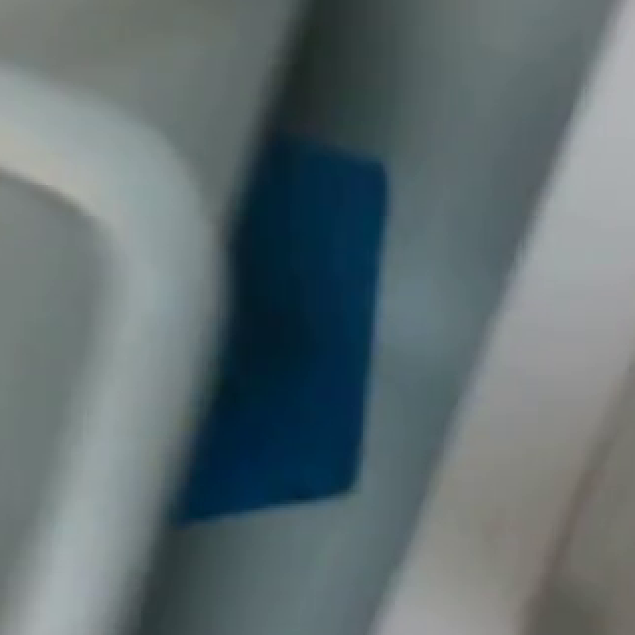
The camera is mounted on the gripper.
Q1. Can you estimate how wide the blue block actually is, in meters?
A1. 0.022m

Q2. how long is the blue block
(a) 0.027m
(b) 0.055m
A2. b

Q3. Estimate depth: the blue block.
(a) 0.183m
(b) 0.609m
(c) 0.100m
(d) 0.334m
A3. a

